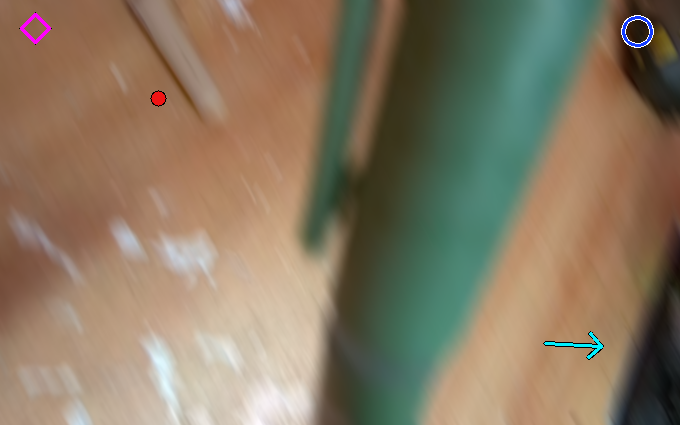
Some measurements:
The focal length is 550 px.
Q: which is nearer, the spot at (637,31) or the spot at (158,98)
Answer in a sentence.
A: That would be the spot at (158,98).
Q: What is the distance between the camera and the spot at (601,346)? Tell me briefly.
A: Somewhere near 32.4 centimetres.
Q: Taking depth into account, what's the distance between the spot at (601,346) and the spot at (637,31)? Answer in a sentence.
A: That's roughly 19.4 centimetres.
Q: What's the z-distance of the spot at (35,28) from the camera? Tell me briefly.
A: Looks like 16.2 centimetres.
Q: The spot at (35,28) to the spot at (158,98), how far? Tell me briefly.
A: approx 4.1 centimetres
